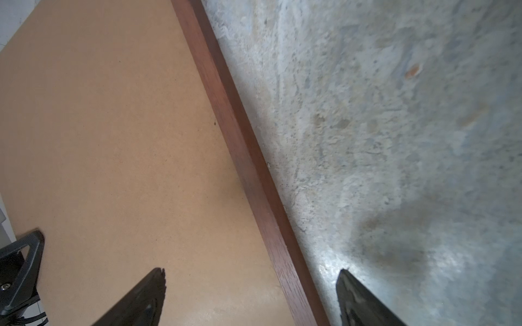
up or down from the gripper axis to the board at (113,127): up
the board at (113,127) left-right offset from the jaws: 5.7 inches to the left
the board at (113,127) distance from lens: 7.6 inches
